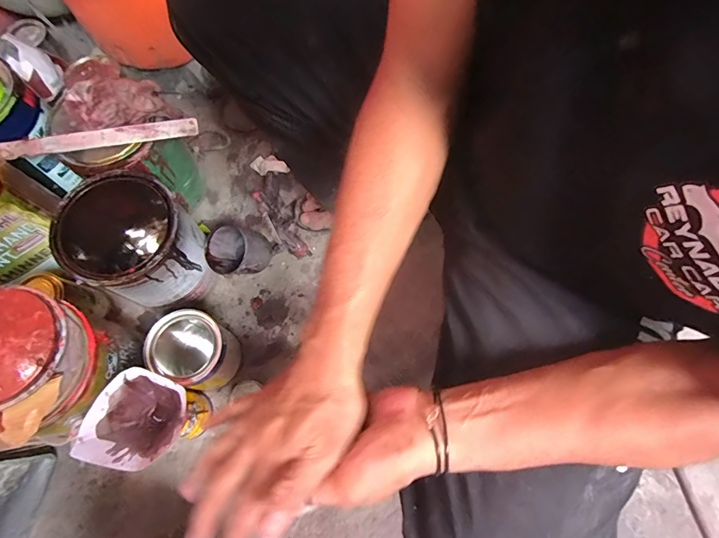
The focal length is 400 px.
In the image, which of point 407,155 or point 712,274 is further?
point 407,155

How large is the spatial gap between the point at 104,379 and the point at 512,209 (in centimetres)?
51.3

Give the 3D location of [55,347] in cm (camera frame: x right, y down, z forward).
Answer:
(-34.7, 9.0, 46.1)

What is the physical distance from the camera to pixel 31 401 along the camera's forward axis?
449mm

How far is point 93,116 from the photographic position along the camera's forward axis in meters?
0.564

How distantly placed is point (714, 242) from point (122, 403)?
23.43 inches

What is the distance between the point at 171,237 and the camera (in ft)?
1.744

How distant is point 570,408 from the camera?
11.64 inches

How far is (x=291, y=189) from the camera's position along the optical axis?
0.794m

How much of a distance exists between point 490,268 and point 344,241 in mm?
153

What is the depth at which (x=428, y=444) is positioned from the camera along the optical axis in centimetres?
29.6

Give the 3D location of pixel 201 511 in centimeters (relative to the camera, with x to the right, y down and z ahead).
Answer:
(-12.8, 19.7, 32.8)

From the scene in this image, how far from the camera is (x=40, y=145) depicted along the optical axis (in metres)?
0.564

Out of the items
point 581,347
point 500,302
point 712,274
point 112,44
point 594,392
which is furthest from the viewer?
point 112,44

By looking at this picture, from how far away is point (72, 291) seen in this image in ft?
1.992

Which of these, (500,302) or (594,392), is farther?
(500,302)

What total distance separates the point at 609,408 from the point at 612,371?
0.100ft

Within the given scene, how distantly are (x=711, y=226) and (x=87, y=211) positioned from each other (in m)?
0.666

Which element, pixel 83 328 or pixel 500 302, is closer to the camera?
pixel 500 302

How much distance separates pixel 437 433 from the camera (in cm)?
30.1

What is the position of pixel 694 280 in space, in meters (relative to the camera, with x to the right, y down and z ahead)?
(0.177, 0.006, 0.213)

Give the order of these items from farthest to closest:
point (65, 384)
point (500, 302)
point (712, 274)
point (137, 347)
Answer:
point (137, 347), point (65, 384), point (500, 302), point (712, 274)

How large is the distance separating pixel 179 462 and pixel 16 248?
0.386 m
